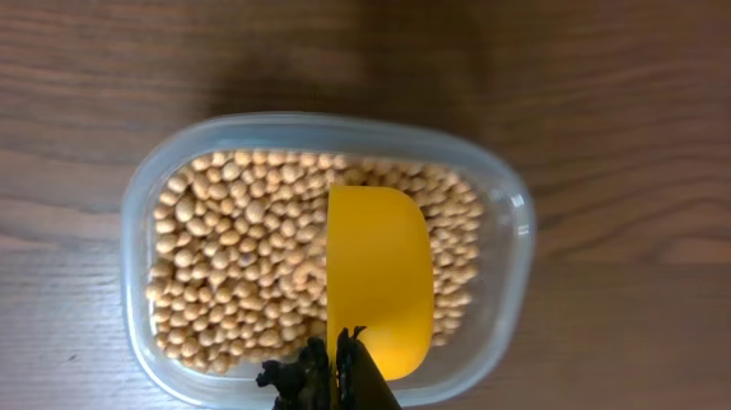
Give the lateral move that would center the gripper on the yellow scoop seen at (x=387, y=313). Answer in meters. Right by 0.019 m.
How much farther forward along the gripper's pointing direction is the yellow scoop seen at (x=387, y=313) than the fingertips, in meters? 0.023 m.
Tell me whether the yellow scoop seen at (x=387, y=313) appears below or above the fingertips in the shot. Above.
